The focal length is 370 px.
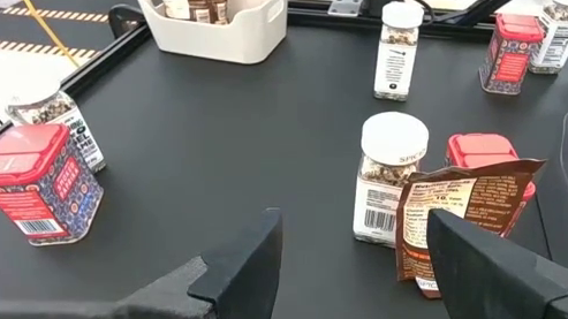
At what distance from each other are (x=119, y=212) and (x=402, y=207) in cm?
25.7

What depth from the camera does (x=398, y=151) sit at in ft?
0.78

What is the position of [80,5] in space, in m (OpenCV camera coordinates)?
(-1.657, -1.263, 3.220)

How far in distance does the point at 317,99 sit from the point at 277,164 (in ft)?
0.41

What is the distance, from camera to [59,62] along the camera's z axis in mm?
2476

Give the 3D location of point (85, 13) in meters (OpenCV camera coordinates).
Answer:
(-1.546, -1.149, 3.088)

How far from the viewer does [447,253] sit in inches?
3.43

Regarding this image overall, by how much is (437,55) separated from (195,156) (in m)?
0.38

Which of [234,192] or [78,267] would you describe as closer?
[78,267]

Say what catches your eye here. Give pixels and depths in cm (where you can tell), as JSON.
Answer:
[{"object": "brown packet", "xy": [486, 199], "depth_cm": 22.4}, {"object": "pink box", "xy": [487, 156]}, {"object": "white-lidded jar", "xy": [391, 177], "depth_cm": 25.1}]

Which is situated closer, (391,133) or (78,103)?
(391,133)

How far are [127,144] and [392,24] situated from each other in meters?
0.32

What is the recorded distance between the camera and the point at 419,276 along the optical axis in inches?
10.29

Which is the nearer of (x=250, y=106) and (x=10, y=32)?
(x=250, y=106)

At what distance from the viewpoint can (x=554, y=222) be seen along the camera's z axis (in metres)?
0.28

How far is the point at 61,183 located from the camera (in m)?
0.32

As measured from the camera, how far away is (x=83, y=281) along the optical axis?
0.999ft

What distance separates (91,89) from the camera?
519mm
